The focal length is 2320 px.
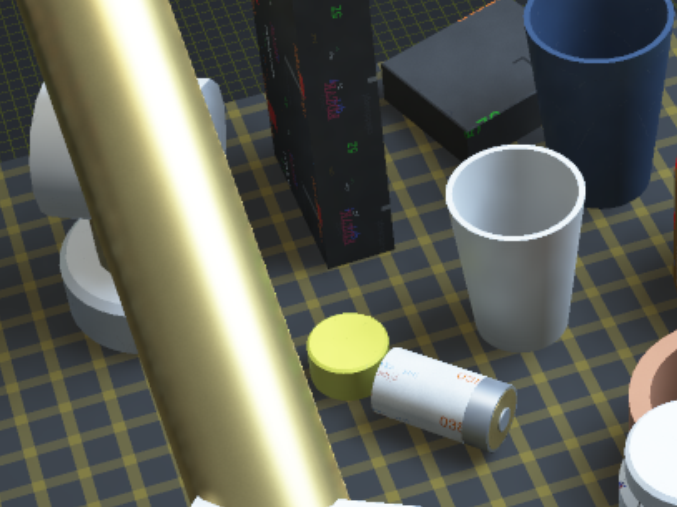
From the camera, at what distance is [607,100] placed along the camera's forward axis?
3.707 feet

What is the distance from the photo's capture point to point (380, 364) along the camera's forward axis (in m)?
1.107

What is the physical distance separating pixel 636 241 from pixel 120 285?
1.341 ft

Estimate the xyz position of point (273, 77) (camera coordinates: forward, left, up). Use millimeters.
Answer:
(1172, 33, 89)

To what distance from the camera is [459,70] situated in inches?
48.78

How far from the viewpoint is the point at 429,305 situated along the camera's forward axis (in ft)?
3.794

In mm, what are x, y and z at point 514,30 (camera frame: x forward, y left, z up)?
(1258, -96, 121)

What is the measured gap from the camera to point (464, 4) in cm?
259.0

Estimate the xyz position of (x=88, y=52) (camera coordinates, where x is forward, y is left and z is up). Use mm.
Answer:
(842, 90, 73)

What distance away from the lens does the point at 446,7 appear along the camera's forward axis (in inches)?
101.94

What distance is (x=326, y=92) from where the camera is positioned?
1.100m

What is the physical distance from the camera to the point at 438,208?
120.5 cm

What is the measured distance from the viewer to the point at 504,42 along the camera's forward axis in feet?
4.108
